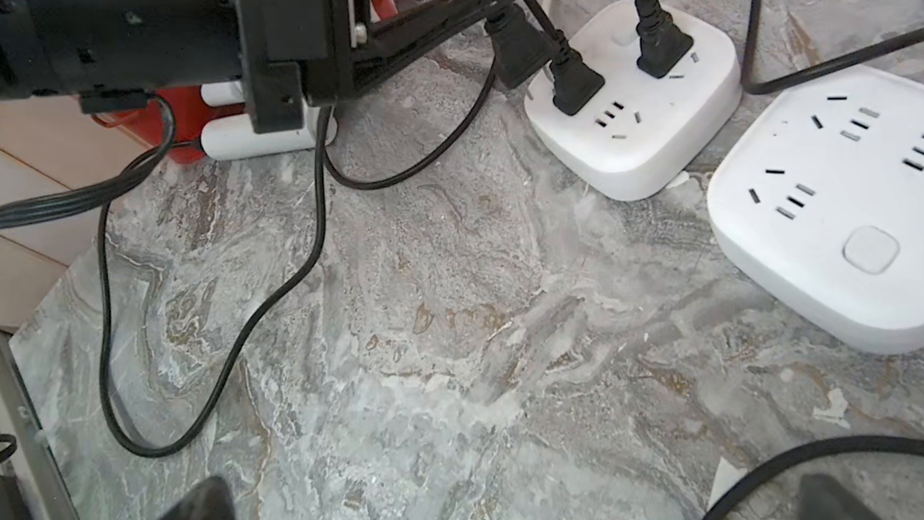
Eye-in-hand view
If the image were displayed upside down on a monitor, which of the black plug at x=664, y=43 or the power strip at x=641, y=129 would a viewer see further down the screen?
the black plug
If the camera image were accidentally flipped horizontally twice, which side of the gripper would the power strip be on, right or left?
right
